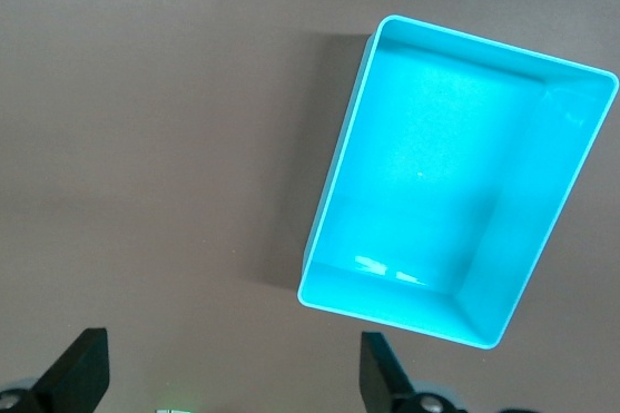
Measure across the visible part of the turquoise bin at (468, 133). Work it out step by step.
True span ~ 23.1 cm
Opposite edges: (335, 152), (557, 218)
Apparent span = sqrt((557 - 335)**2 + (218 - 152)**2) = 232 px
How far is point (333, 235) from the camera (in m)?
0.57
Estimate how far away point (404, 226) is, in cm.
55.9
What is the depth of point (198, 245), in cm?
58.2
